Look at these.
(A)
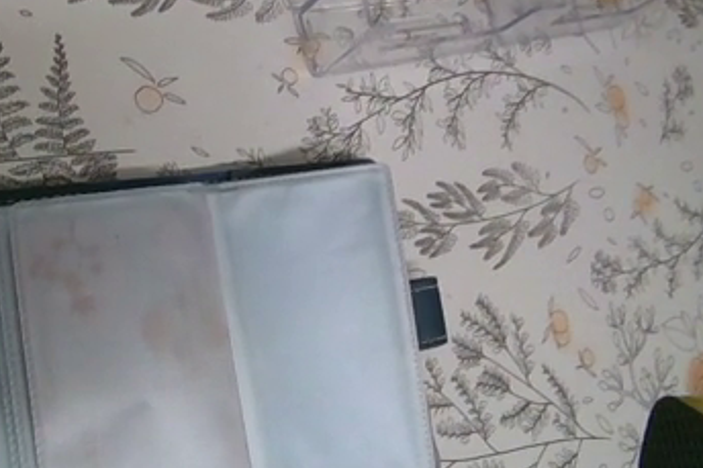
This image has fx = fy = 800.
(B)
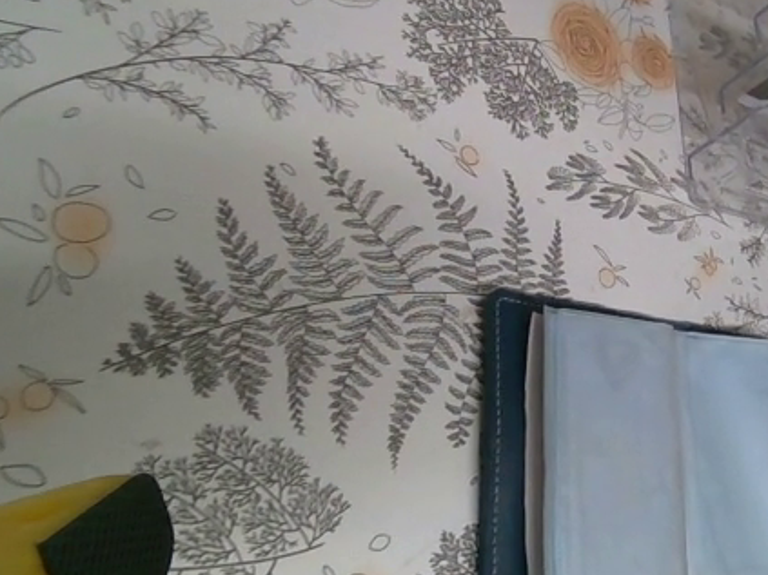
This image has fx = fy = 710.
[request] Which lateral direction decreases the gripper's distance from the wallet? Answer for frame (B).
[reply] right
